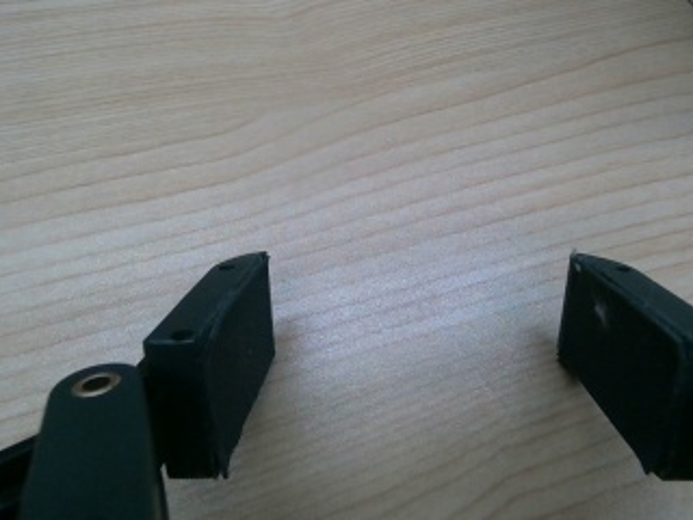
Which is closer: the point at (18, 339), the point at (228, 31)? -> The point at (18, 339).
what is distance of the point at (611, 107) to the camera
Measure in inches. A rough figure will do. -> 5 inches.
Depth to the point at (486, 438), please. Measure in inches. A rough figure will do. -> 4 inches.
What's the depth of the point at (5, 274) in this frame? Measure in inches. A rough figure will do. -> 5 inches.
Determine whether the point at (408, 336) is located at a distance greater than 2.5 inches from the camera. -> Yes.
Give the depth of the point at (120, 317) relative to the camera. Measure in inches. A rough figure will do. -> 4 inches.
